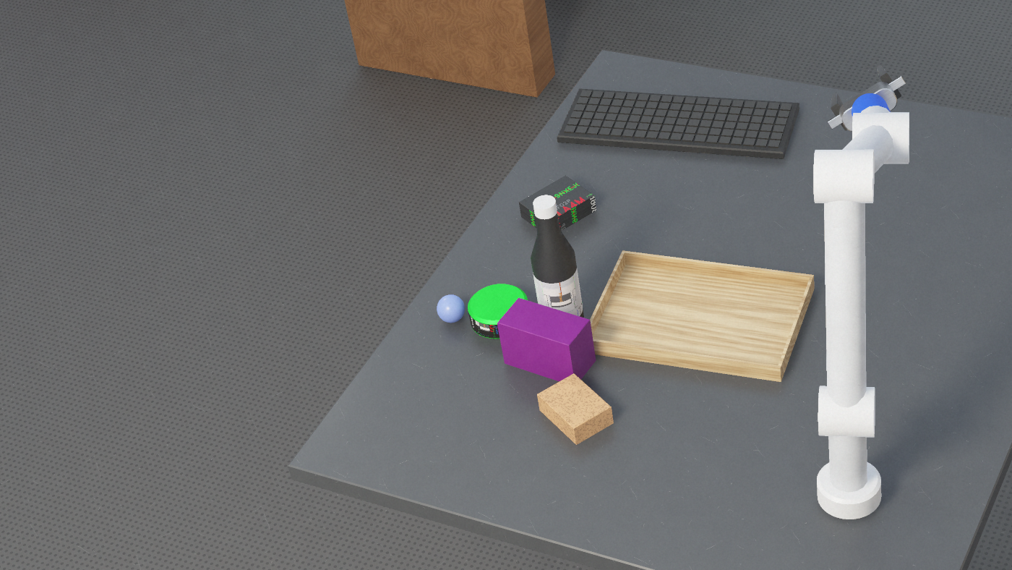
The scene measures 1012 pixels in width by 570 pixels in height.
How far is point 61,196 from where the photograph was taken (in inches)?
174.66

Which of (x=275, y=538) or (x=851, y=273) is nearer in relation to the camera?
(x=851, y=273)

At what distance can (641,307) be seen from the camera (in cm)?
268.8

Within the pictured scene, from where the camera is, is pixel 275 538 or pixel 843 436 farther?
pixel 275 538

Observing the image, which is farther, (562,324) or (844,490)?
(562,324)

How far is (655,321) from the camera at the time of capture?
8.731 feet

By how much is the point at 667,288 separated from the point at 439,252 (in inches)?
56.42

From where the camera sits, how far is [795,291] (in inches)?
105.05

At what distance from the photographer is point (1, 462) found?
12.410 ft

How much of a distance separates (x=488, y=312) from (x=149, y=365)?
1.458m

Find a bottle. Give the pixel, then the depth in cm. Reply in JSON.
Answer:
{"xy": [554, 262], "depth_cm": 256.0}

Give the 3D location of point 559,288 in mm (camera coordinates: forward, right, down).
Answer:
(2586, 73, 5)

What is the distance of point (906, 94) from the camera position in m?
4.294

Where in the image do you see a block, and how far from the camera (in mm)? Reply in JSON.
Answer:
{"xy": [546, 341], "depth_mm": 2559}

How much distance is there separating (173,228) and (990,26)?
6.343 ft

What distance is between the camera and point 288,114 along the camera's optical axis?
4564 millimetres

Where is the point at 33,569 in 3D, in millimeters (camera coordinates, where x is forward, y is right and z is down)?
(3551, -875, 527)

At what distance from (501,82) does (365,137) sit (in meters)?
0.345

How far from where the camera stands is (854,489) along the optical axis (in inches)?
91.74
